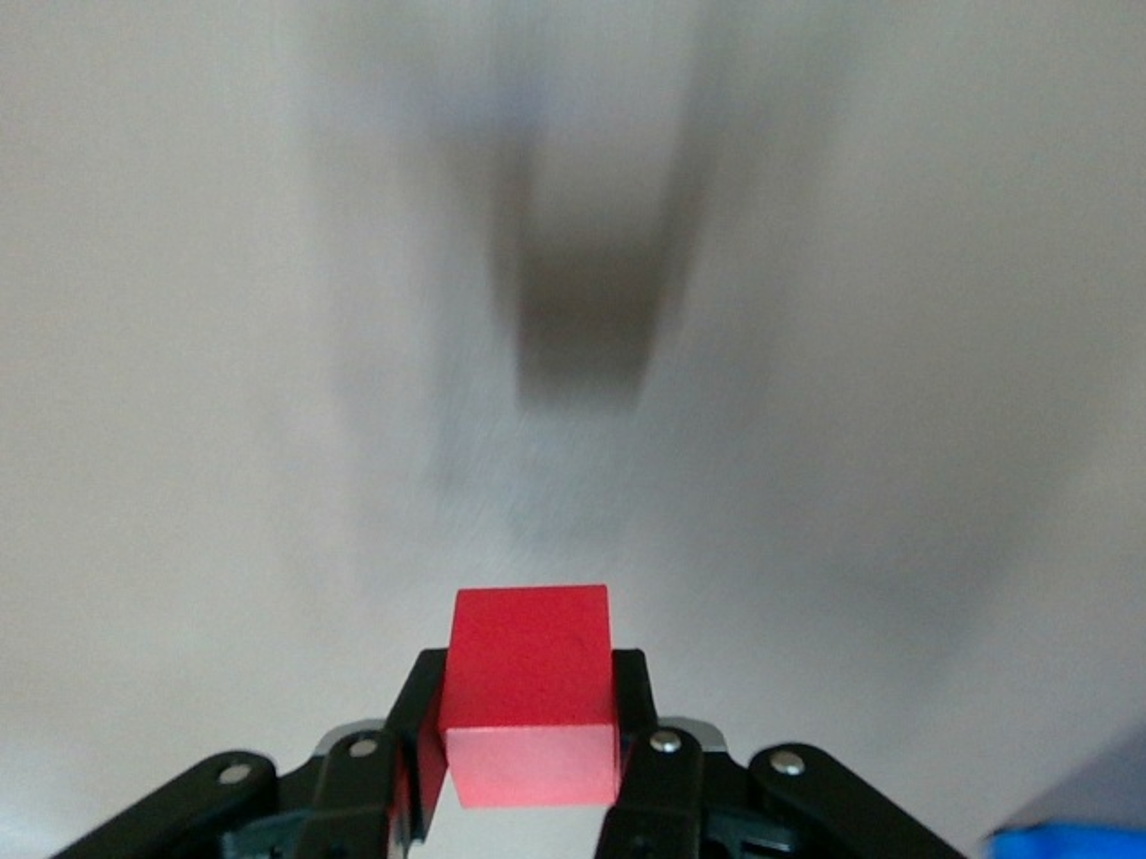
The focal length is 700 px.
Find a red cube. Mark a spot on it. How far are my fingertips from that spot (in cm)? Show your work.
Where the fingertips would meet: at (531, 684), depth ~ 16.4 cm
Red cube: at (527, 723), depth ~ 13.8 cm
Ahead = object depth - fingertip depth = 13.8 - 16.4 = -2.6 cm
Right of the fingertips ~ 0.1 cm
Down from the fingertips ~ -0.2 cm
Distance = sqrt(ahead**2 + right**2 + down**2) = sqrt((-2.6)**2 + 0.1**2 + (-0.2)**2) = 2.6 cm
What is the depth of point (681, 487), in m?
0.233
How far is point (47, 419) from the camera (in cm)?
21.7
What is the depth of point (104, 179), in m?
0.176
